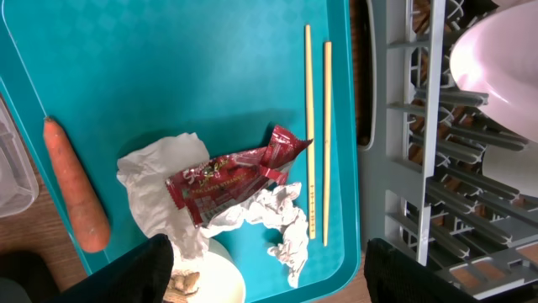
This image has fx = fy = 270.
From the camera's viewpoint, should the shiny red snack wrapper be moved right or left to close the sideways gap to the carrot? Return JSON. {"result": "left"}
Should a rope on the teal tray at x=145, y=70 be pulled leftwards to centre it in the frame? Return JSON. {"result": "no"}
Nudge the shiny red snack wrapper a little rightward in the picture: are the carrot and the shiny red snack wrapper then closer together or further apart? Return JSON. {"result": "further apart"}
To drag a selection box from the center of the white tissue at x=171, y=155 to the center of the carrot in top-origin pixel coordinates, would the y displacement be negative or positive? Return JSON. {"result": "positive"}
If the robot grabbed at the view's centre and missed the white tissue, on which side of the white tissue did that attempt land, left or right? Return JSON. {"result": "right"}
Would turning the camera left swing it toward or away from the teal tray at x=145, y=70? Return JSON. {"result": "toward"}
